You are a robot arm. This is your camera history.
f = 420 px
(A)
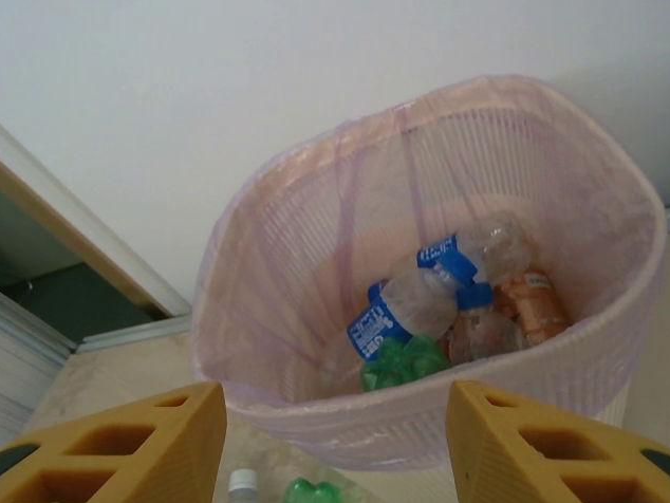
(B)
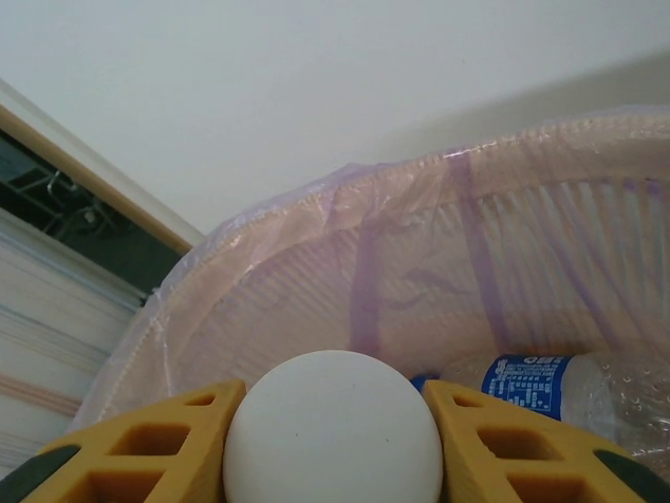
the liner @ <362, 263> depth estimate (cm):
20.0
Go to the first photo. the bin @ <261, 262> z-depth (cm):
33.8
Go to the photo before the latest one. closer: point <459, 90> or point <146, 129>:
point <459, 90>
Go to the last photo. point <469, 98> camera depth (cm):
33.7
